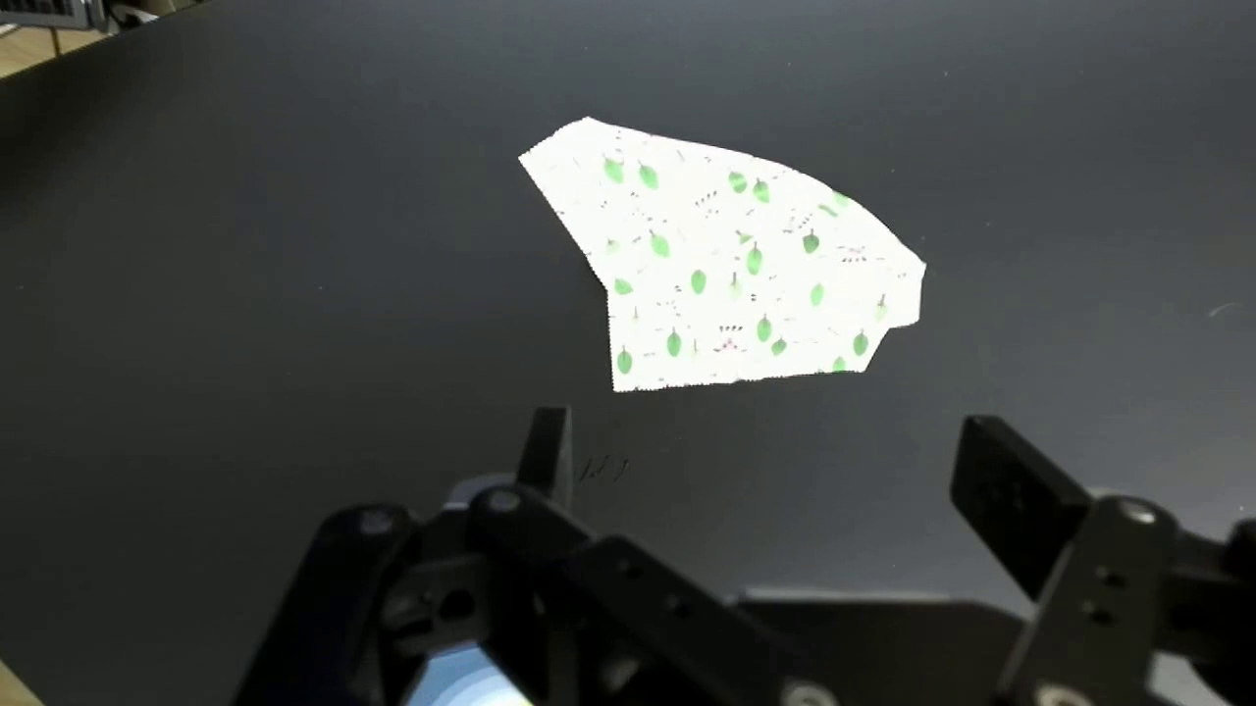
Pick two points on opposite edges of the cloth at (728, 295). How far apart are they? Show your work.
Real size: about 17.8 cm
Endpoints: (716, 147), (736, 381)
Size in pixels = sqrt((736 - 716)^2 + (381 - 147)^2) = 235 px
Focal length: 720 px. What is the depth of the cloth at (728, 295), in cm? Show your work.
Distance = focal length * real size / size in pixels = 720 * 17.8 / 235 = 54.5 cm
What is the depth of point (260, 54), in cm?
44.2
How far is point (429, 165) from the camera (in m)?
0.477
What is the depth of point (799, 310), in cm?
53.4
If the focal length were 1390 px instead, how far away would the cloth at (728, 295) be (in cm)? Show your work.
Distance = focal length * real size / size in pixels = 1390 * 17.8 / 235 = 105.3 cm
